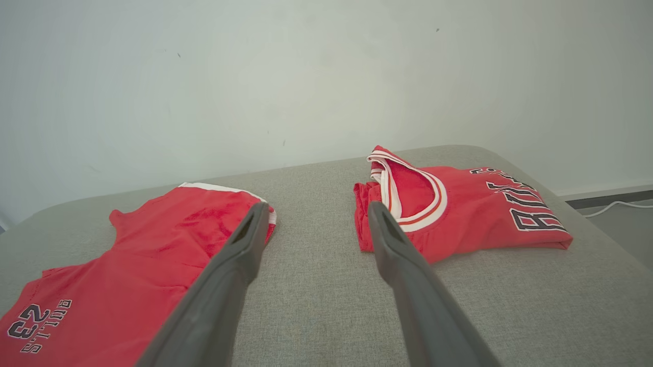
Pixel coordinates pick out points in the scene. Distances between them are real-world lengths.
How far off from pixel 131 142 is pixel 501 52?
0.917 meters

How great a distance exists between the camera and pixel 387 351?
199mm

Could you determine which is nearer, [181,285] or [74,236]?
[181,285]

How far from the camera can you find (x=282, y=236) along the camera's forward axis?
0.311 metres

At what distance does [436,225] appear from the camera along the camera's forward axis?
25.2cm

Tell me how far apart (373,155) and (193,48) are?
0.465 m

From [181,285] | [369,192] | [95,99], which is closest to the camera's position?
[181,285]

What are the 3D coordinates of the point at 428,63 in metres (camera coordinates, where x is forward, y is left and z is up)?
(0.544, -0.231, 0.260)

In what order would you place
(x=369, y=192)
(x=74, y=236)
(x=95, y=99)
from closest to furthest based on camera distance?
1. (x=369, y=192)
2. (x=74, y=236)
3. (x=95, y=99)

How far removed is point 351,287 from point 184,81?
58.0 cm

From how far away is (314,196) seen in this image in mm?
378

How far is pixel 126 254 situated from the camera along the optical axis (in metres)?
0.309

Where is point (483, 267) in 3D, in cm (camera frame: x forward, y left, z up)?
(24.4, -16.0, -8.6)

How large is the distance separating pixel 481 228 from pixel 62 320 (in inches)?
17.84

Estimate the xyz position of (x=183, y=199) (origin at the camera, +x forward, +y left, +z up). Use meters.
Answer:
(0.414, 0.230, -0.030)

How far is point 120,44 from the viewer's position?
0.530 m

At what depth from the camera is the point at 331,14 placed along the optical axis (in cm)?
50.1

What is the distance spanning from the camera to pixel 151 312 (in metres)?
0.243

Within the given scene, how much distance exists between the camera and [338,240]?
11.57 inches

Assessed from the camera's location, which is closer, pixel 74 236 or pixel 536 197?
pixel 536 197

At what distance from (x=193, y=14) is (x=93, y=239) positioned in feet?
1.500

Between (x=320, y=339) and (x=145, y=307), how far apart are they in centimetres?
18.1

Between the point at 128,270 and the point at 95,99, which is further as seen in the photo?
the point at 95,99
